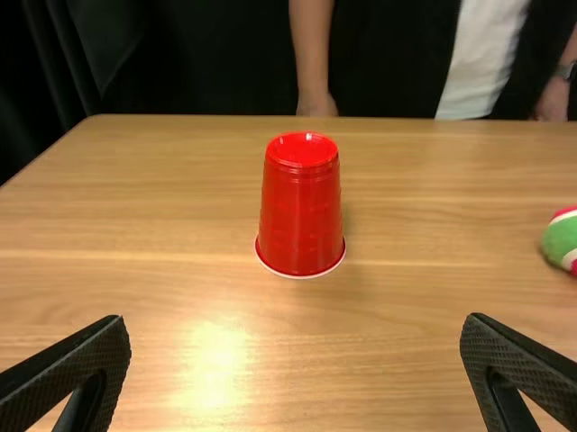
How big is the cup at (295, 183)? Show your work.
True size ~ 13.6 cm
Edge pixels: (292, 132), (302, 278)
Size in the image = sqrt((302 - 292)**2 + (278 - 132)**2) = 146 px
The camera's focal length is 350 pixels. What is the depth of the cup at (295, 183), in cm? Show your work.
Depth = focal length * true size / size in the image = 350 * 13.6 / 146 = 32.6 cm
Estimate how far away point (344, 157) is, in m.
0.51
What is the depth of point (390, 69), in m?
0.62
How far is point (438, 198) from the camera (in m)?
0.44
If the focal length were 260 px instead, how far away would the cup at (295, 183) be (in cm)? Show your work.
Depth = focal length * true size / size in the image = 260 * 13.6 / 146 = 24.2 cm
